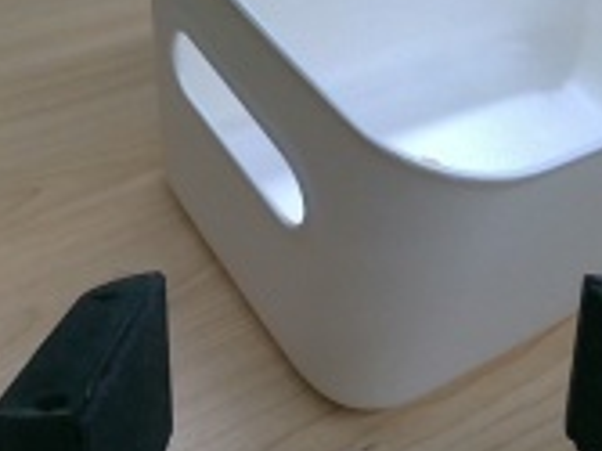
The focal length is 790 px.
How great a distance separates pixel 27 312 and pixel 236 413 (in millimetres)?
96

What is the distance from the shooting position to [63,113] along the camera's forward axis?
0.390 m

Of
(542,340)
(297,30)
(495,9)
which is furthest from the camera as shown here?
(495,9)

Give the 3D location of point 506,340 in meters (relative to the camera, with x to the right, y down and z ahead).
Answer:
(0.082, 0.046, 0.309)

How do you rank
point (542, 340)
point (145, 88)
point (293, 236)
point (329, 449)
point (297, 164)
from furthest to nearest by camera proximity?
point (145, 88), point (542, 340), point (329, 449), point (293, 236), point (297, 164)

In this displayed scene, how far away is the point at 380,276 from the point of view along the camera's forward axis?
0.226 m

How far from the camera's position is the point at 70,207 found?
353 millimetres

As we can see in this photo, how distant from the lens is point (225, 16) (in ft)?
0.755

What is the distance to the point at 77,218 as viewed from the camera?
13.79 inches

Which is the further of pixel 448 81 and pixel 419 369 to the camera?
pixel 448 81

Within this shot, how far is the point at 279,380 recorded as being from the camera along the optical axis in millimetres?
312

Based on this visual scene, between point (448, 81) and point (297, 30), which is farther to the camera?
point (448, 81)

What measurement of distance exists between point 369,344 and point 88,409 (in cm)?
19.0

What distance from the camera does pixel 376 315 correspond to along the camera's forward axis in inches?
9.52

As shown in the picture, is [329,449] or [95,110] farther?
[95,110]

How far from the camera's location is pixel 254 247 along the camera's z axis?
286 mm

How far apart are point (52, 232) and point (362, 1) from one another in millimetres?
182

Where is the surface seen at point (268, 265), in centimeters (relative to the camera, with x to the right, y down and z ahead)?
(-1.2, 1.5, 28.2)

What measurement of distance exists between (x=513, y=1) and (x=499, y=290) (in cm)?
23.9

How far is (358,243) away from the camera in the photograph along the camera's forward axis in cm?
22.1

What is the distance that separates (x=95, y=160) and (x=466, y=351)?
0.196 metres

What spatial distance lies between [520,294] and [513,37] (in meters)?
0.227

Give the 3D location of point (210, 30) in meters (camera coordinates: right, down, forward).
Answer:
(-0.028, -0.059, 0.244)
